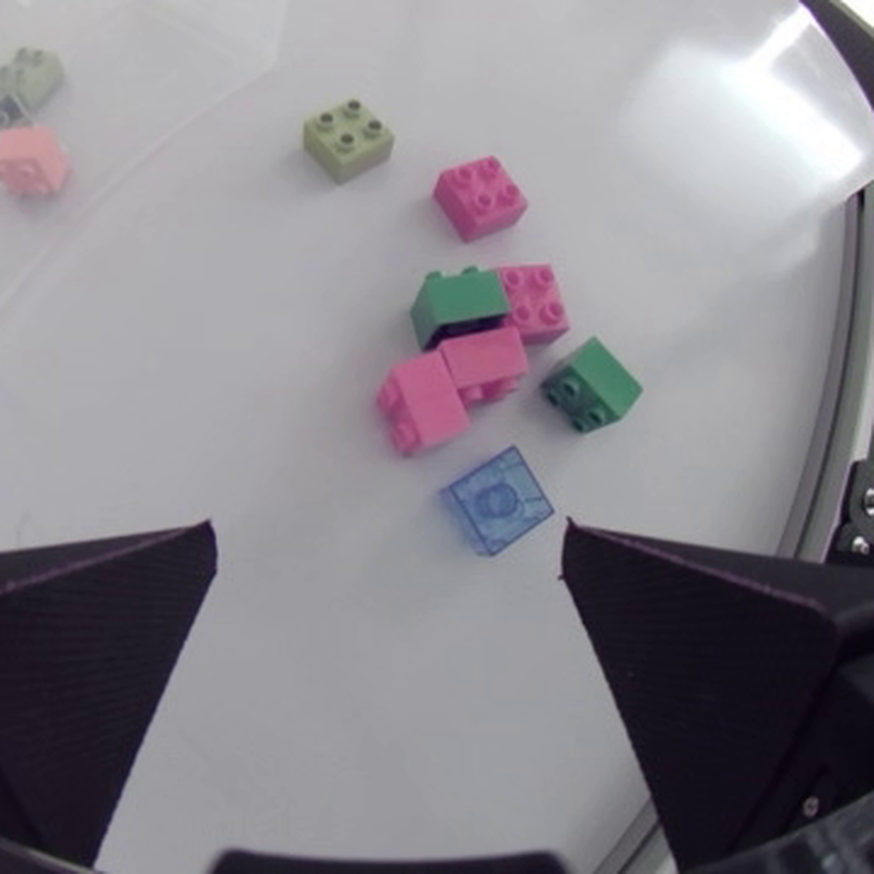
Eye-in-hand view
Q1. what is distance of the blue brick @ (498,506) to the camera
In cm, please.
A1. 20.0 centimeters

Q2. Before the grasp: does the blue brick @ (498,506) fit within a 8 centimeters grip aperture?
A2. Yes

